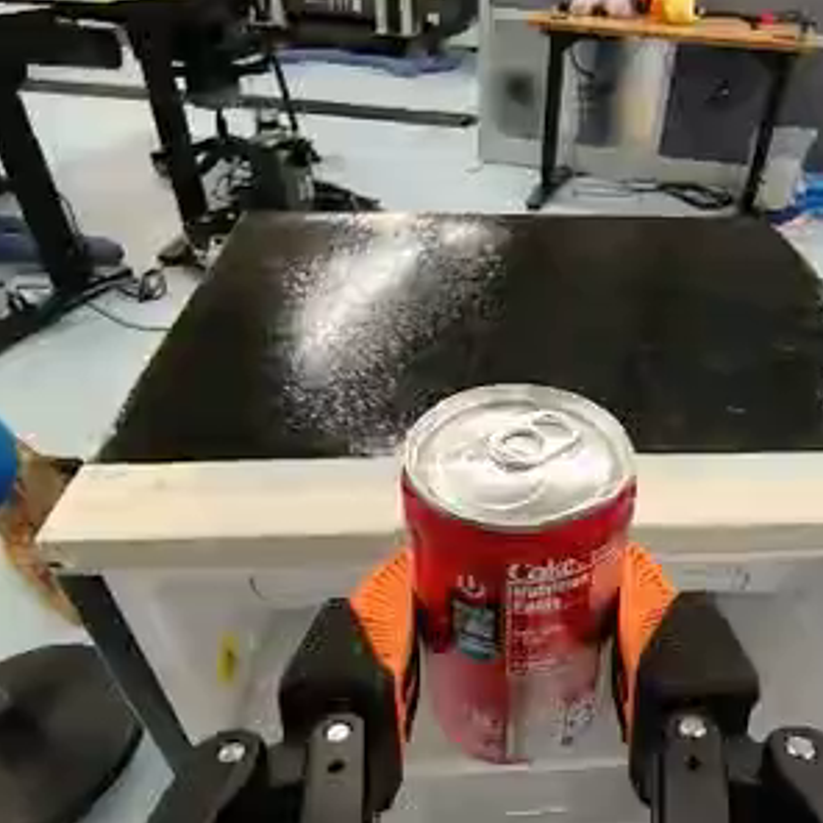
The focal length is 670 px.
* **the can width, estimated:** 0.050 meters
